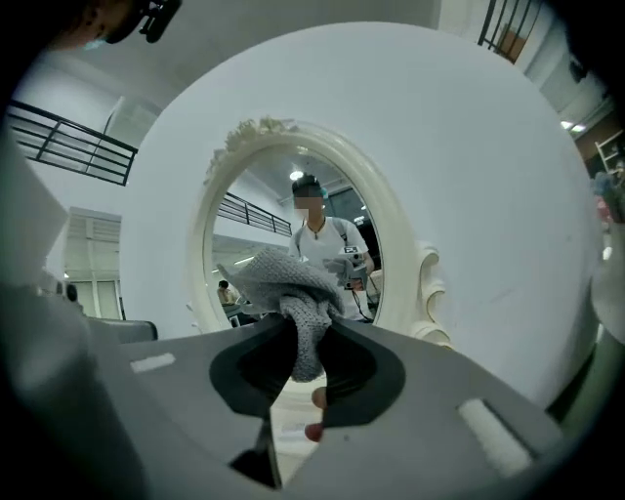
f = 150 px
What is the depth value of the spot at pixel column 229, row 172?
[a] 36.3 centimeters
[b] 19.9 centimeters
a
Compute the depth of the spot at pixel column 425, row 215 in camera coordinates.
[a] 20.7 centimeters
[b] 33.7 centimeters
a
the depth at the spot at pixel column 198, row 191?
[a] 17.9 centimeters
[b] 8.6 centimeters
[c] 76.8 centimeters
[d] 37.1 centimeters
d
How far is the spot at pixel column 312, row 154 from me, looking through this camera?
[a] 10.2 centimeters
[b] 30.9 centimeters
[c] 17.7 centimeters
b
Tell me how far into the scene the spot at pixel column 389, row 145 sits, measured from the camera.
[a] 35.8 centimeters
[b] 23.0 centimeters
b
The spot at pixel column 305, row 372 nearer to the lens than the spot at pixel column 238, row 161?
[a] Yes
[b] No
a
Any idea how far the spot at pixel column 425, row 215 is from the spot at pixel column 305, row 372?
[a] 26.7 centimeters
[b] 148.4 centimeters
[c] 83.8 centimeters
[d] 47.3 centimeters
a
